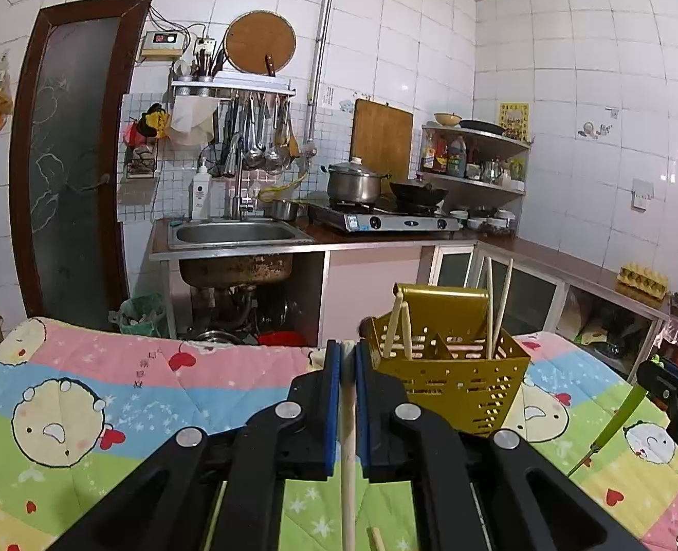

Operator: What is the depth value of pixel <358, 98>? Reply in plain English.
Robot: Roughly 160.2 centimeters from the viewpoint.
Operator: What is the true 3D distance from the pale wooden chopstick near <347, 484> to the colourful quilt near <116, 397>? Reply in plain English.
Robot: approx 33.5 centimeters
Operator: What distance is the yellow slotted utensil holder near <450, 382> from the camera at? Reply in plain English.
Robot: The camera is 25.8 centimeters from the yellow slotted utensil holder near <450, 382>.
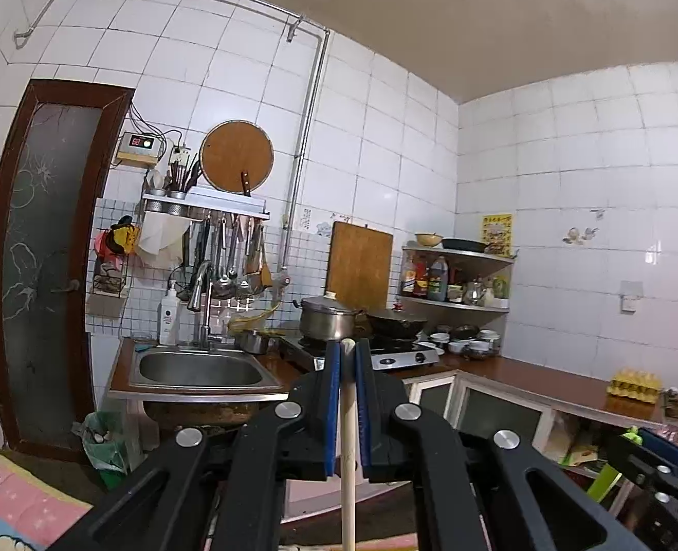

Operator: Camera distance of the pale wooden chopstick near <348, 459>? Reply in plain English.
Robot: I'd say 11.3 centimeters.
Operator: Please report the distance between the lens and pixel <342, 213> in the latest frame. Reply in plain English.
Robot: Depth: 176.1 centimeters.
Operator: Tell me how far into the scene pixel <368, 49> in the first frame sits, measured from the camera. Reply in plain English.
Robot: Pixel <368, 49> in the first frame sits about 151.4 centimeters away.
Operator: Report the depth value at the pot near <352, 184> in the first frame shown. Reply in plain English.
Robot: Close to 133.5 centimeters.
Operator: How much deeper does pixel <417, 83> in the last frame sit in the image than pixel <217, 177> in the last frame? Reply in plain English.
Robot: It's 68.9 centimeters farther away.
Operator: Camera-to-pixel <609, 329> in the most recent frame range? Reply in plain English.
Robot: It's about 126.9 centimeters away.
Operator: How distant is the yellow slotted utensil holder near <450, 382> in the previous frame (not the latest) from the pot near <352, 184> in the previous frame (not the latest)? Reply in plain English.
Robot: Roughly 118.3 centimeters in a straight line.
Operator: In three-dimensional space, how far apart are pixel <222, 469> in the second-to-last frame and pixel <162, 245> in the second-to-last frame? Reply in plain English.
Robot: Best guess: 101.9 centimeters.
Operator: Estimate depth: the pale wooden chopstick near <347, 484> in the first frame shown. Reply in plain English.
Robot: About 11.0 centimeters from the camera.
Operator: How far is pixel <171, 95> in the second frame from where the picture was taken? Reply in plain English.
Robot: About 119.1 centimeters.
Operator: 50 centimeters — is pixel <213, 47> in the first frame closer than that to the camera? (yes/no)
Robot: No.
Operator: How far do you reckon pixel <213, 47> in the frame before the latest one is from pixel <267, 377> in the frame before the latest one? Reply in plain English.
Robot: Around 146.3 centimeters.
